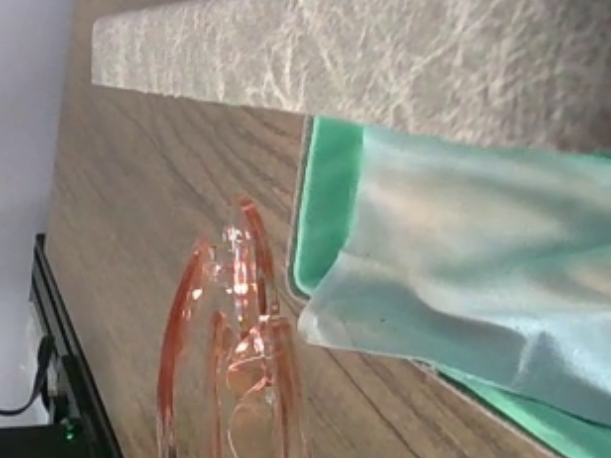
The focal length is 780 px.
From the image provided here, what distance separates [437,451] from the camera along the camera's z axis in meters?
0.201

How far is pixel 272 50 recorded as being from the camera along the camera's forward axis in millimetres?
103

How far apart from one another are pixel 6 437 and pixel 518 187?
41.0 cm

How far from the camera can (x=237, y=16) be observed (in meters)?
0.112

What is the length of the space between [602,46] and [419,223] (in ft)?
0.474

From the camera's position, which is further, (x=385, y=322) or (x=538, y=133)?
(x=385, y=322)

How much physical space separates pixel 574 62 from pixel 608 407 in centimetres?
10.6

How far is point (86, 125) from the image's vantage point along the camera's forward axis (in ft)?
1.870

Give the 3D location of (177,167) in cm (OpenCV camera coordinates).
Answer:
(-6.5, -3.1, 38.7)

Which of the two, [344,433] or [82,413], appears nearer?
[344,433]

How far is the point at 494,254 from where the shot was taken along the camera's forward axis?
185mm

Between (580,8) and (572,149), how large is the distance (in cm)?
1.1

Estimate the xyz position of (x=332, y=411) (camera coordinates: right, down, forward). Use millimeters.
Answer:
(8, 58, 247)

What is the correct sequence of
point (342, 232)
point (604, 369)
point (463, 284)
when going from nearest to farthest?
point (604, 369) < point (463, 284) < point (342, 232)

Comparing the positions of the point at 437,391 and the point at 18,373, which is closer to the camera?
the point at 437,391

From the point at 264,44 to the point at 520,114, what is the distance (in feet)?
0.159

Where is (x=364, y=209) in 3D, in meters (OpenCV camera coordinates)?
(0.017, -0.006, 0.226)

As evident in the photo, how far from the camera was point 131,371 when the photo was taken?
1.455 ft

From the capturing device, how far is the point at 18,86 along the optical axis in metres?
0.695

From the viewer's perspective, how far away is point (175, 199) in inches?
15.27

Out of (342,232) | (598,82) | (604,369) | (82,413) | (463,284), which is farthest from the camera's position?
(82,413)

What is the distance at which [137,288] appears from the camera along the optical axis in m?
0.442

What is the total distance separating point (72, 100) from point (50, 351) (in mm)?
206
